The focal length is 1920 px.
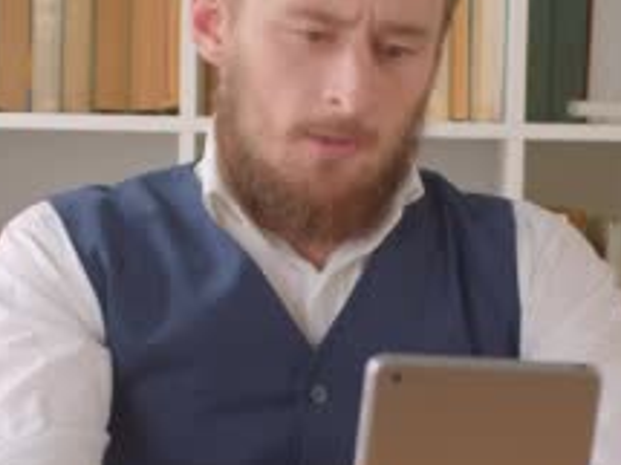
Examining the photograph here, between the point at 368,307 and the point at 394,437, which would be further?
the point at 368,307

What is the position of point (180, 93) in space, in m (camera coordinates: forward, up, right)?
(2.71, 0.19, -0.18)

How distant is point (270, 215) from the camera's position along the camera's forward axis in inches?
70.6

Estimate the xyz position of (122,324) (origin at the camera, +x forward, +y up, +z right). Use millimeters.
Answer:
(1738, -84, -170)

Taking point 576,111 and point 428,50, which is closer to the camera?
point 428,50

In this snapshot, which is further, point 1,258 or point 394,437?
point 1,258

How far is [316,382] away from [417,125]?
266 mm

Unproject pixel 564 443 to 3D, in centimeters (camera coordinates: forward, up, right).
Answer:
(103, -11, 14)

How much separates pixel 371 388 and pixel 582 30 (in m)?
1.81

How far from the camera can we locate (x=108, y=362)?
1.72m

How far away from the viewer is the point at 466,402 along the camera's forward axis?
1.01 meters

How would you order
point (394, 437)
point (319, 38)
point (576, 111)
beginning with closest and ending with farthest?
point (394, 437), point (319, 38), point (576, 111)

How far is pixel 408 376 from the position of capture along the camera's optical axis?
99cm

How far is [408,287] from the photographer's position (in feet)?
5.88

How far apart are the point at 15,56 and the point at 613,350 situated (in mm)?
1268

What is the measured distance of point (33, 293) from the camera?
1.70 meters

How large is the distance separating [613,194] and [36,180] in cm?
90

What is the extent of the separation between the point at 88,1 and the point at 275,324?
3.81 ft

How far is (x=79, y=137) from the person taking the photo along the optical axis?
2988 mm

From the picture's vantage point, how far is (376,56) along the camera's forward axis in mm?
1661

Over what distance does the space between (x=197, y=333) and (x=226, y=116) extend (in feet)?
0.70

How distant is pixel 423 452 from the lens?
1.01 metres

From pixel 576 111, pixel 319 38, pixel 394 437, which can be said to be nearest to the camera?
pixel 394 437
